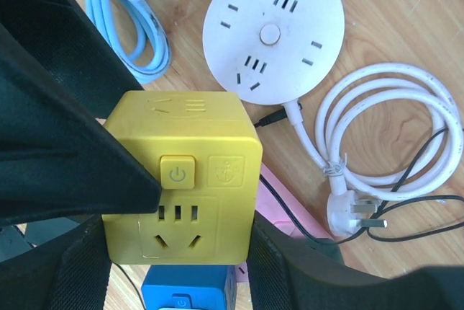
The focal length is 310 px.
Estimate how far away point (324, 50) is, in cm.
21.7
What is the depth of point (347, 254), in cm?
27.3
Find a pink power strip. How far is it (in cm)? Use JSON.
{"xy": [268, 207], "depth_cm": 23.2}
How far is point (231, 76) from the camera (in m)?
0.236
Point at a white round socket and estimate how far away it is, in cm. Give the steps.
Pixel: (273, 40)
Edges: (204, 52), (339, 52)
Apparent size = 339 - 204 = 135 px
Physical size ≈ 9.6 cm
Depth = focal length × physical size / apparent size = 310 × 9.6 / 135 = 22.0 cm
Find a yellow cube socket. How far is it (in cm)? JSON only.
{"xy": [185, 131], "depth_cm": 10.7}
